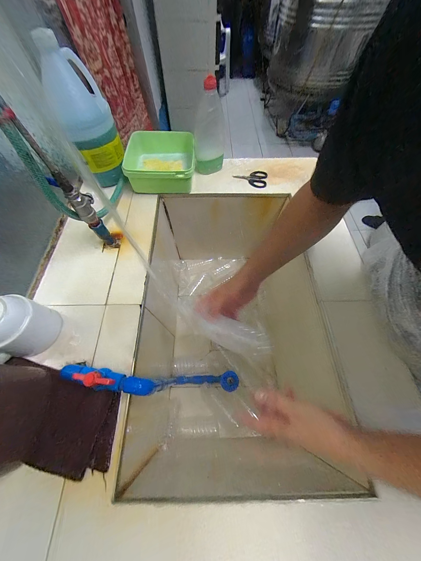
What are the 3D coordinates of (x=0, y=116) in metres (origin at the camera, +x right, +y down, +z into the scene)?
(-0.269, -0.210, 0.255)

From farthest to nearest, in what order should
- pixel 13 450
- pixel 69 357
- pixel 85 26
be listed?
pixel 85 26
pixel 69 357
pixel 13 450

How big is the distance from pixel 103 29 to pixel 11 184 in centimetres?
95.1

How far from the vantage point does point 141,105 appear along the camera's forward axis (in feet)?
4.439

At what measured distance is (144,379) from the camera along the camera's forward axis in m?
0.343

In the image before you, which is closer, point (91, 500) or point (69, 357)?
point (91, 500)

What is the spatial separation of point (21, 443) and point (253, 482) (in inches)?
14.66

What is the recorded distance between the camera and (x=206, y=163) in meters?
0.615

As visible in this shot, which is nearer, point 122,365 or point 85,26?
point 122,365

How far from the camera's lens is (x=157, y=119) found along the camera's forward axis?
76.76 inches

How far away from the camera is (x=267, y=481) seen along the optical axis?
0.334m

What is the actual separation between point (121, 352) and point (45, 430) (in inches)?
6.05

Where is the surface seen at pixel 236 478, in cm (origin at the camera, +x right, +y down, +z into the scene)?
(4.5, 34.5, 34.6)

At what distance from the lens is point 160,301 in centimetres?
79.0

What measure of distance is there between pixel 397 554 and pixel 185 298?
82.9cm

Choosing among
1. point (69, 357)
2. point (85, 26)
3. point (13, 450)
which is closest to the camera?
point (13, 450)

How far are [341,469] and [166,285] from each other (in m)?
0.695

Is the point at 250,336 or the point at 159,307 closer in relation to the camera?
the point at 250,336

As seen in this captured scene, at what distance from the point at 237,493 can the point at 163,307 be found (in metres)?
0.579

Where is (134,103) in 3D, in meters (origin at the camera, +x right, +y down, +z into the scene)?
(-0.481, -1.118, 1.251)

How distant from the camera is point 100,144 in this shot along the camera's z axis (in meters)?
0.532

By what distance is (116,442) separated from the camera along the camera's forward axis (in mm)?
322

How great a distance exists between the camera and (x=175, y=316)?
0.799 m
